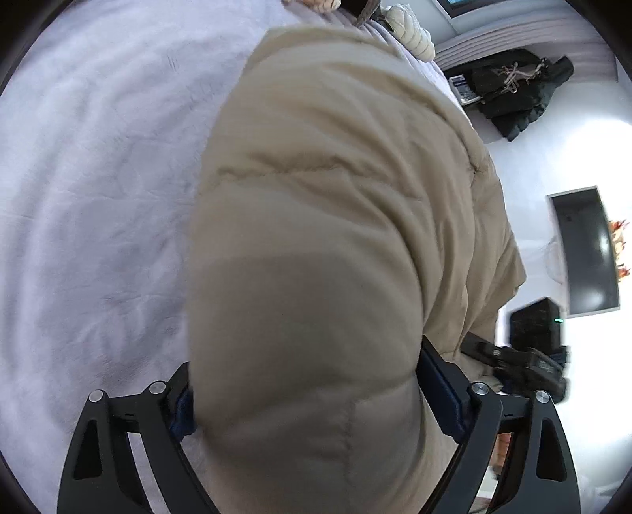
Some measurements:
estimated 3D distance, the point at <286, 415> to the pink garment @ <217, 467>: Not in this picture.
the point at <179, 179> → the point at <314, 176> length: 0.115 m.
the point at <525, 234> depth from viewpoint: 1.113 m.
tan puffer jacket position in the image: <335, 198>
